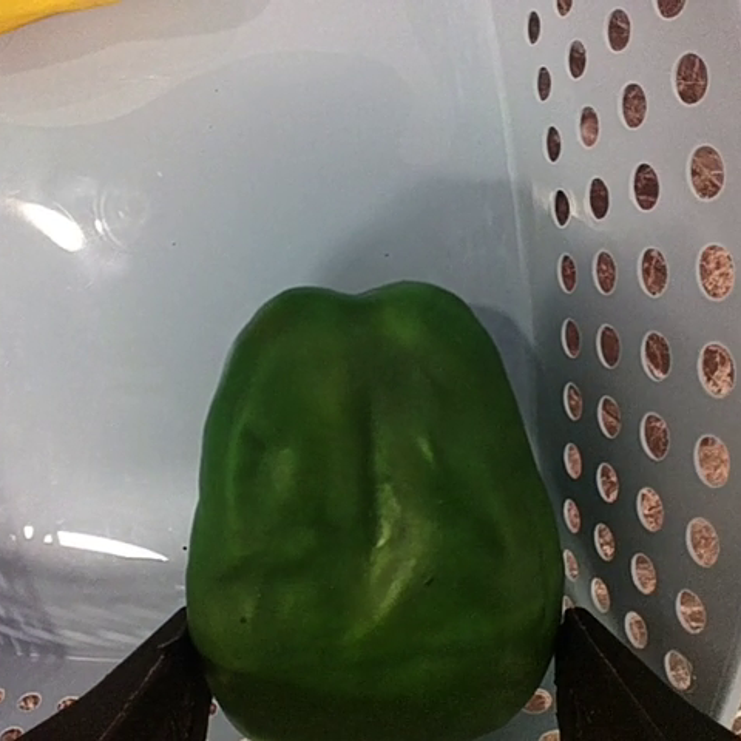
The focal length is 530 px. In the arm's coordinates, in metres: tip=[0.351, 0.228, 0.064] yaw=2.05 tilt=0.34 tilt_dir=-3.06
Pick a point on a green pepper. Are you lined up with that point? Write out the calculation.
Green pepper: at (374, 562)
Where the gripper would land: (384, 639)
Error right in the picture ≈ -0.003 m
Error up in the picture ≈ 0.026 m
Picture right, in the arm's axes = (cos(yaw), sin(yaw)) = (cos(2.05), sin(2.05)) = (-0.461, 0.887)
Picture up, in the arm's axes = (-sin(yaw), cos(yaw)) = (-0.887, -0.461)
Move = error right · picture right + error up · picture up = -0.003 · (-0.461, 0.887) + 0.026 · (-0.887, -0.461) = (-0.022, -0.015) m
Target = tip + move = (0.351, 0.228) + (-0.022, -0.015) = (0.329, 0.213) m
Distance to move = √((-0.022)² + (-0.015)²) = 0.027 m
Lined up (within 0.02 m)? 0.027 ≥ 0.02, so no
